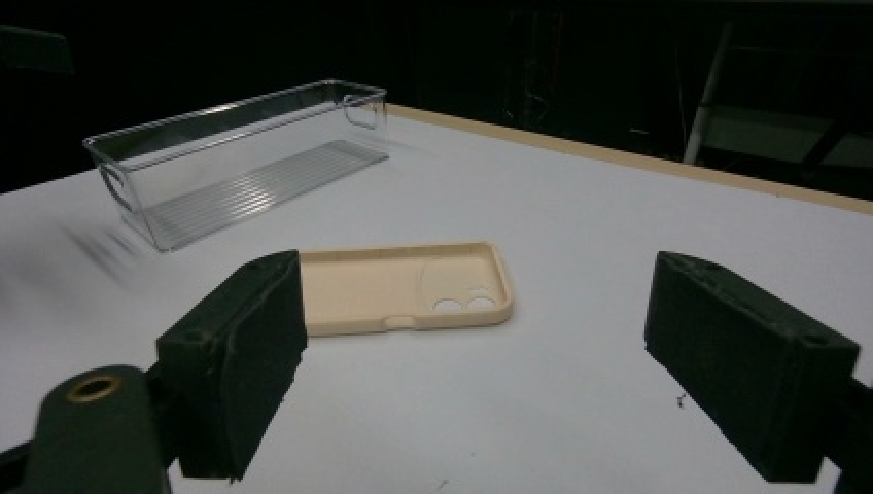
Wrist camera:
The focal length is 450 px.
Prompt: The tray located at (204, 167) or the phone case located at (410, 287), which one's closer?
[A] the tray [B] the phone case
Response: B

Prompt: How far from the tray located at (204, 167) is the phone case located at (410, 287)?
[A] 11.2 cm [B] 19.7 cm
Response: B

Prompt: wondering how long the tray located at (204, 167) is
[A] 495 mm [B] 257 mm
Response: B

